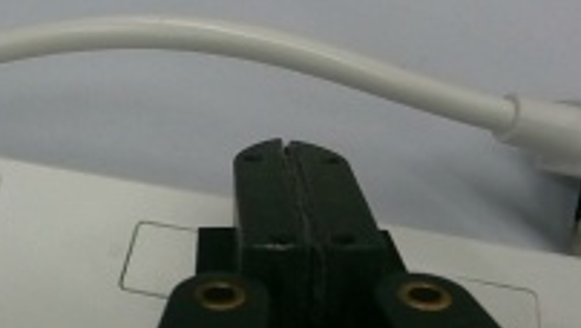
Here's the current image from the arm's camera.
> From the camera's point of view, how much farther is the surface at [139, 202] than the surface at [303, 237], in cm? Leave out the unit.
3.7
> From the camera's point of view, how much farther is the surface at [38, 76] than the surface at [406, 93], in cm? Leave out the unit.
3.6
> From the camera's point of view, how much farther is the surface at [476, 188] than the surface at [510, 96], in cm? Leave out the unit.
2.3
